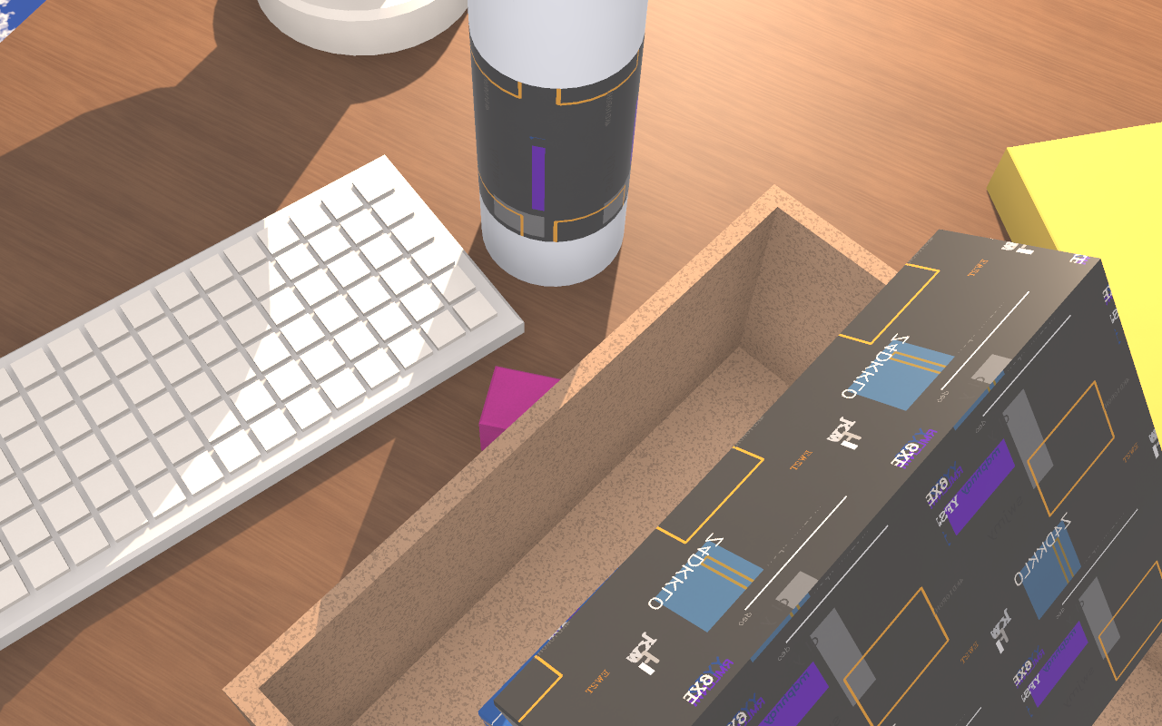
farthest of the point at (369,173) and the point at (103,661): the point at (369,173)
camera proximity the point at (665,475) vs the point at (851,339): the point at (851,339)
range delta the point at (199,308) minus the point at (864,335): 0.221 m
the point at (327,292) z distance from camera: 0.628 m
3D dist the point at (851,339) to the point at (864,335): 0.004 m
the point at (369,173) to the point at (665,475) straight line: 0.226 m
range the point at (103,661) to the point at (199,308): 0.174 m
